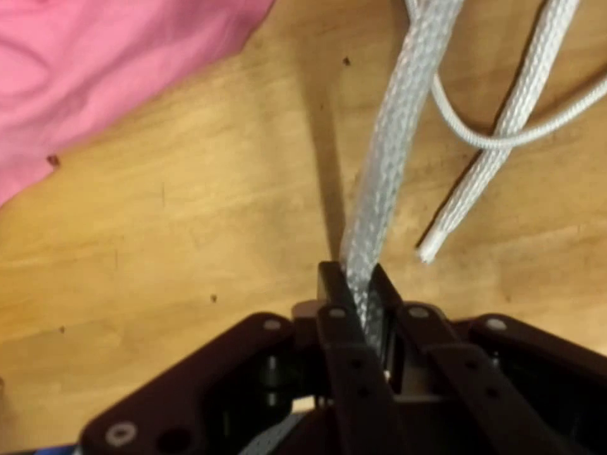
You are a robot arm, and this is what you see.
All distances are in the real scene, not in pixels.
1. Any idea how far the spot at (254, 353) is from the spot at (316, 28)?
about 19.4 centimeters
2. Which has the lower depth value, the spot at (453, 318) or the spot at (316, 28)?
the spot at (316, 28)
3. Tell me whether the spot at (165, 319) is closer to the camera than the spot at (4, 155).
nope
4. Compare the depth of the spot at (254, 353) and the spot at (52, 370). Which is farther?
the spot at (52, 370)
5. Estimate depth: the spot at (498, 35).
about 25.0 centimeters
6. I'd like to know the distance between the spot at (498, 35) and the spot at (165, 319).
about 29.4 centimeters
